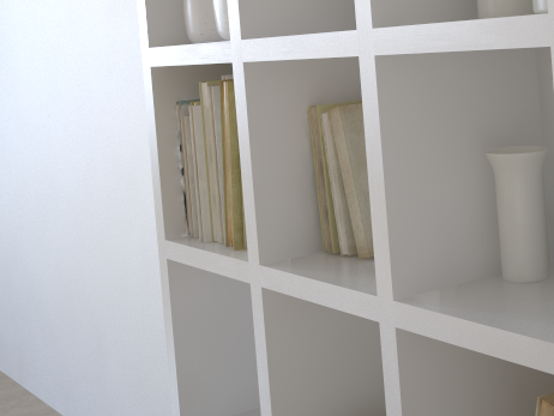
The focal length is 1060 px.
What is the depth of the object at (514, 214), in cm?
165.5
